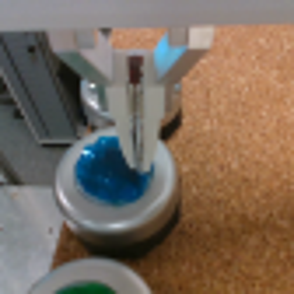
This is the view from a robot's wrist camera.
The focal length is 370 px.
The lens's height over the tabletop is 200 millimetres.
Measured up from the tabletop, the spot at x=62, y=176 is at 40 millimetres.
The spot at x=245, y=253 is 0 millimetres above the tabletop.
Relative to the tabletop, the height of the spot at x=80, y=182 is 43 millimetres.
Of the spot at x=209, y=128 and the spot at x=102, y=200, the spot at x=209, y=128 is lower.
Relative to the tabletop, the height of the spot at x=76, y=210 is 37 millimetres.
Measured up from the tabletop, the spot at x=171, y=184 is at 33 millimetres.
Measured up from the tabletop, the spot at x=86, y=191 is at 42 millimetres.
